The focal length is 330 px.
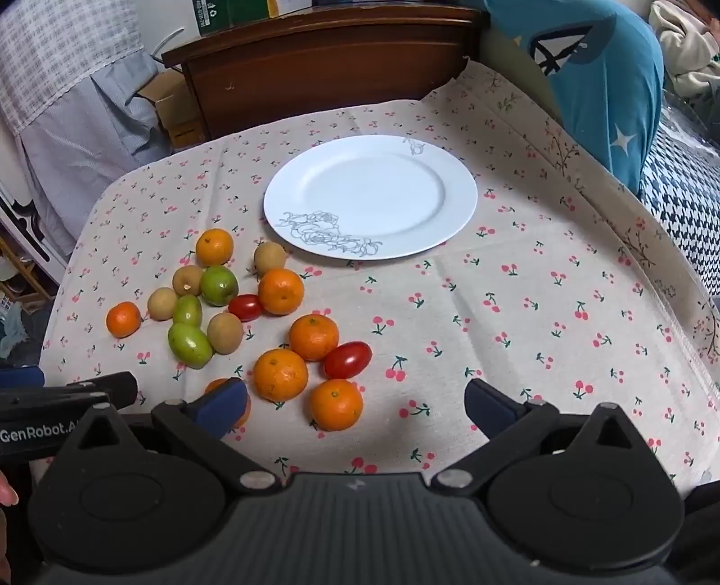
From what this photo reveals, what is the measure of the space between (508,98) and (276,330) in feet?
1.200

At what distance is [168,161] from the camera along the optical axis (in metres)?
0.415

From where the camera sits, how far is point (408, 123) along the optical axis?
0.411 metres

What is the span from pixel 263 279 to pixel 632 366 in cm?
28.0

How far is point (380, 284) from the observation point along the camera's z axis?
0.248 metres

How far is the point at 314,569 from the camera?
0.036 metres

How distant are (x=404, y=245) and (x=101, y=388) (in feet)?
0.738

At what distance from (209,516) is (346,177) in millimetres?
337

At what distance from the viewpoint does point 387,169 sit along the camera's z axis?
33.6 cm

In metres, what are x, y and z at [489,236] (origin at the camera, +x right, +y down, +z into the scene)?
(0.115, -0.057, 0.269)

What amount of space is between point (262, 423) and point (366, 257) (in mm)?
140

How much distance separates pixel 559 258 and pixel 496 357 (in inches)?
4.74

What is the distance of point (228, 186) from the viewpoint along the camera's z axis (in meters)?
0.354

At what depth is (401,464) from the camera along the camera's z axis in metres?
0.173

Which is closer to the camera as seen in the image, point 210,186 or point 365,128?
point 210,186

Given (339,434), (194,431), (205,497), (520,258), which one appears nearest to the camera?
(205,497)

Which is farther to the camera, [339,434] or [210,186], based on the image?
[210,186]

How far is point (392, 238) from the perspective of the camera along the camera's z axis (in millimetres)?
266

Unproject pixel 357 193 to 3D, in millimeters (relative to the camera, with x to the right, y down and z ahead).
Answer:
(2, -107, 317)

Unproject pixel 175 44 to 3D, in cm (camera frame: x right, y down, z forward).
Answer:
(-49.4, -70.7, 61.0)

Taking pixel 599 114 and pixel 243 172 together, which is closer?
pixel 599 114

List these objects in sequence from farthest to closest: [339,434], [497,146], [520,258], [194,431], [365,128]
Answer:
[365,128] → [497,146] → [520,258] → [339,434] → [194,431]

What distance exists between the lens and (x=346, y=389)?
181mm
